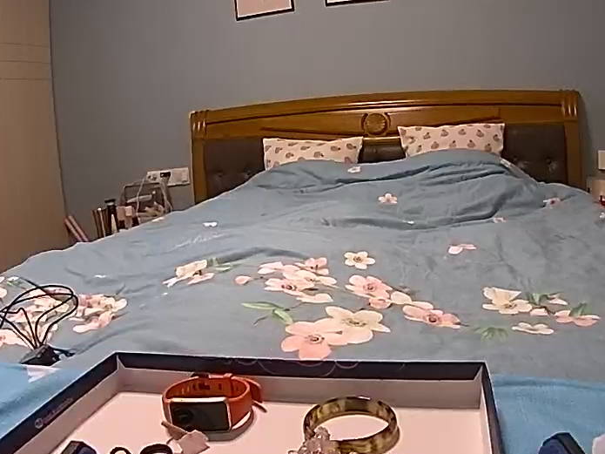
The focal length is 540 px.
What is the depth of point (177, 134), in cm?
258.4
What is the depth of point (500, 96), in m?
2.08
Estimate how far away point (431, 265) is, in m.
1.07
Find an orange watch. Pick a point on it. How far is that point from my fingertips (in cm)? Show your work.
Where the fingertips would meet: at (320, 444), depth ≈ 12.9 cm
Orange watch: at (209, 403), depth ≈ 35.1 cm
Ahead = object depth − fingertip depth = 35.1 − 12.9 = 22.2 cm
Right of the fingertips ≈ -7.3 cm
Down from the fingertips ≈ 3.5 cm
Straight-line distance = √(ahead² + right² + down²) = √(22.2² + (-7.3)² + 3.5²) = 23.6 cm
